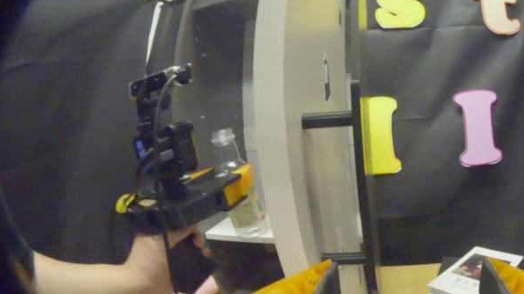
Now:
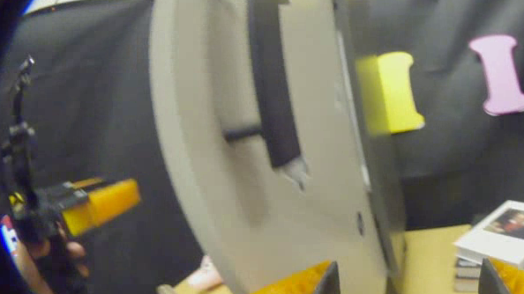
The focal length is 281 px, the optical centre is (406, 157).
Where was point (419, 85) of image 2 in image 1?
[401, 132]
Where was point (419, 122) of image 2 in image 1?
[397, 167]
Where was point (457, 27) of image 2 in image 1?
[444, 77]
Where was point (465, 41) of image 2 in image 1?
[450, 92]
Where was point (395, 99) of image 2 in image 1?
[378, 143]
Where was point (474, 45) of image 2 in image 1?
[457, 97]
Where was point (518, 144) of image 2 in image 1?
[486, 193]
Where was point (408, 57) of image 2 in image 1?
[393, 103]
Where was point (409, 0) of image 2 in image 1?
[402, 43]
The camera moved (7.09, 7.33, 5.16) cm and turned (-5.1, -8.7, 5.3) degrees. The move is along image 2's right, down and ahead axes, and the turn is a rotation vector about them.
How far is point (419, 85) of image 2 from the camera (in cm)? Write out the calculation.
Match in image 1: (401, 132)
Lens distortion: too large to triangulate
Depth ≈ 85.2 cm
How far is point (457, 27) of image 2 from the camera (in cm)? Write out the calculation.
Match in image 1: (444, 77)
Lens distortion: too large to triangulate
Depth ≈ 84.0 cm
